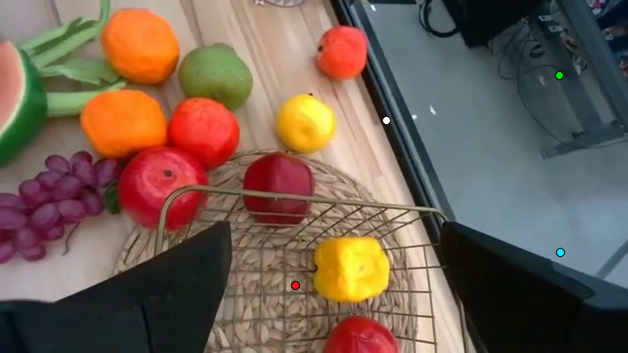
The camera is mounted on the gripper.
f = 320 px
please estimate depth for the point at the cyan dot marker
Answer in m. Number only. 2.07
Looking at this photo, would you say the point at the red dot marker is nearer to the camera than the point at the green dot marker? Yes
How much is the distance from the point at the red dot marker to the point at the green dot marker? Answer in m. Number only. 2.81
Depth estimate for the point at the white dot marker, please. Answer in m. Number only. 0.51
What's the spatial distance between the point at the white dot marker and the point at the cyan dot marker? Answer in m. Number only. 2.24
